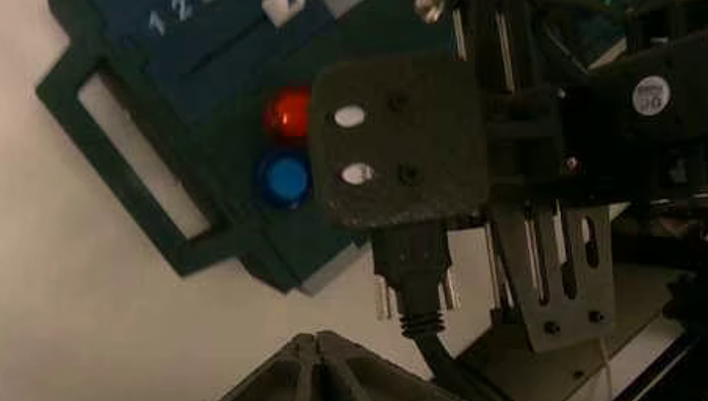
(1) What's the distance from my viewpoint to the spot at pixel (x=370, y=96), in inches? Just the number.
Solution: 8.0
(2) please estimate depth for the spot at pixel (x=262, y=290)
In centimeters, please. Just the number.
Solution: 43.4
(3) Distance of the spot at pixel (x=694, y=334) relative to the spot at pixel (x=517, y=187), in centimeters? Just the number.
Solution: 38.7
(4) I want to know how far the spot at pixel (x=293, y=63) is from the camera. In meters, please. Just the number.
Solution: 0.349
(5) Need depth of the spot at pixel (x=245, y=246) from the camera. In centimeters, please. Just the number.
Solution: 34.2
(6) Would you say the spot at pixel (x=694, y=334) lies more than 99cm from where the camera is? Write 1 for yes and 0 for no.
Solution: 0
